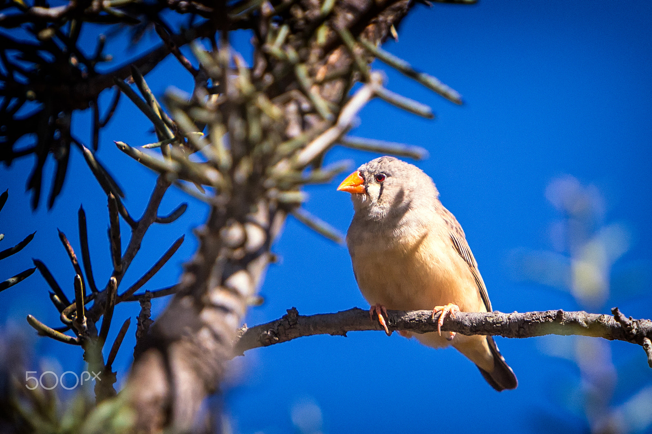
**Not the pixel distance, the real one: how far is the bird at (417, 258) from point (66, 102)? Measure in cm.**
Approximately 12.9 centimetres.

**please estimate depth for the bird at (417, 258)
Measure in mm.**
Approximately 224 millimetres.

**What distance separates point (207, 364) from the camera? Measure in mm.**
Approximately 101 millimetres.

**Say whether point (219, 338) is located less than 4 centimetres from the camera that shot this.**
No.

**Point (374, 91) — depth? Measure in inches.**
Approximately 4.2 inches.

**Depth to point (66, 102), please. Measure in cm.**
Approximately 13.2 centimetres.

